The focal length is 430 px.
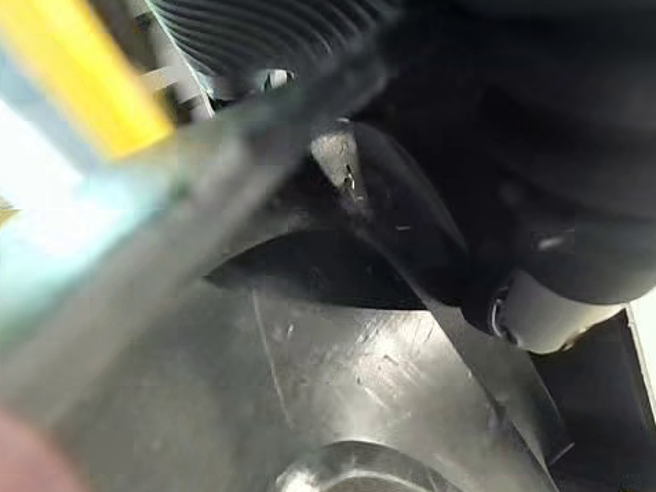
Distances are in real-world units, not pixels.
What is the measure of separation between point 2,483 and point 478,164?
11.8 cm

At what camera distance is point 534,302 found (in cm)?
8.5

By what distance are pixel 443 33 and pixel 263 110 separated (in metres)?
0.03

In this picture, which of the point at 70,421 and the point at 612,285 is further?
the point at 70,421

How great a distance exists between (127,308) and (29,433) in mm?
36

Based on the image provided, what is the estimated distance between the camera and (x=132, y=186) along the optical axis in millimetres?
86

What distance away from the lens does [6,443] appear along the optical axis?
0.09 meters

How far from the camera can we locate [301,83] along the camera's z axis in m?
0.09

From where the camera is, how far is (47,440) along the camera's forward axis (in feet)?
0.33

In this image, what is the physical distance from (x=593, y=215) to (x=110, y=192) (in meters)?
0.09

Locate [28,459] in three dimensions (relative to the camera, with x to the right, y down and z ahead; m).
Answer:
(-0.067, 0.048, 0.098)

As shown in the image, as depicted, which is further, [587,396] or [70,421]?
[587,396]

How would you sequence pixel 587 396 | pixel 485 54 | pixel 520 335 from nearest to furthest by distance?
1. pixel 485 54
2. pixel 520 335
3. pixel 587 396

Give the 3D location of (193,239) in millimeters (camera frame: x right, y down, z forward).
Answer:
(-28, -1, 94)

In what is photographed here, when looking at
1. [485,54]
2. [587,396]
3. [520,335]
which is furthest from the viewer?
[587,396]

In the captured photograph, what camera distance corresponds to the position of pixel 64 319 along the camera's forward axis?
76mm

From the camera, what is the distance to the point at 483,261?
3.50 inches

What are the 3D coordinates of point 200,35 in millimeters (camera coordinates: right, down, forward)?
(-24, -40, 92)

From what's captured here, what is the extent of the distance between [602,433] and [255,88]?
0.541 feet

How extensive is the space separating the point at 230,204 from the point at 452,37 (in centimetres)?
6.1

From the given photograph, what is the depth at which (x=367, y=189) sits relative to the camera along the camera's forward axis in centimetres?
10.7

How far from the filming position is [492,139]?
7.1 centimetres
